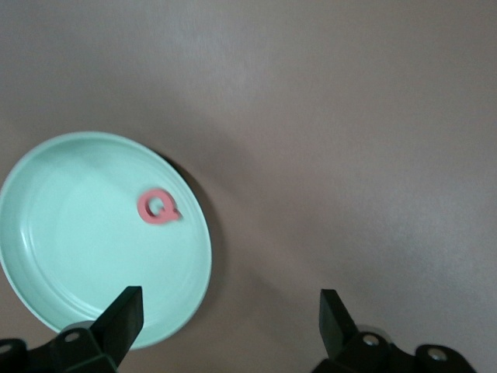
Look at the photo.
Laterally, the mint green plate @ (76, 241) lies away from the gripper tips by 0.158 meters left.
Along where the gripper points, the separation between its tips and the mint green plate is 0.124 meters.
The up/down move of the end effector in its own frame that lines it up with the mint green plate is 0.002 meters up.
